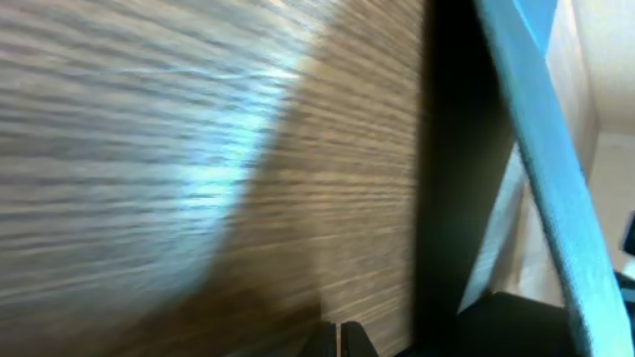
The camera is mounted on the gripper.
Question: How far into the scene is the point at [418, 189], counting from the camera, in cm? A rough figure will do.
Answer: 16 cm

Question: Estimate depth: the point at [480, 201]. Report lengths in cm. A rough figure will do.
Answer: 22 cm

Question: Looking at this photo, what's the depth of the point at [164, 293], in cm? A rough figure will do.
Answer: 8 cm

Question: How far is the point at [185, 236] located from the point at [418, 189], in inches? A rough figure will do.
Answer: 4 in

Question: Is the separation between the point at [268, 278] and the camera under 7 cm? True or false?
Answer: False

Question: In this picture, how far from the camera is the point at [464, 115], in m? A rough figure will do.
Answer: 0.18 m

